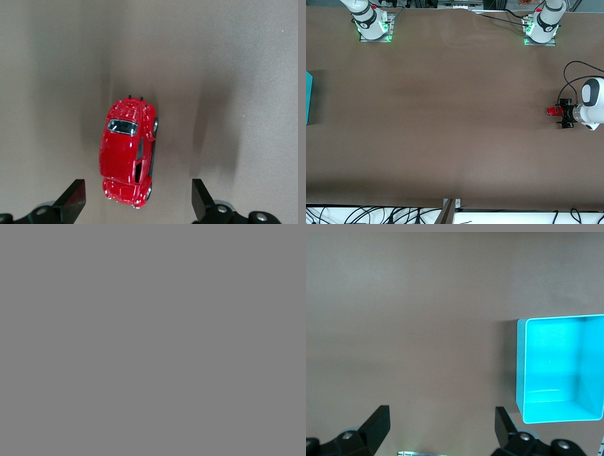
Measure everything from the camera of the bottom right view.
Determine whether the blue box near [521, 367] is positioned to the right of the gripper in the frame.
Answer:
Yep.
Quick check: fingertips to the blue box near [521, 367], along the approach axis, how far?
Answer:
That'd be 38.7 centimeters.
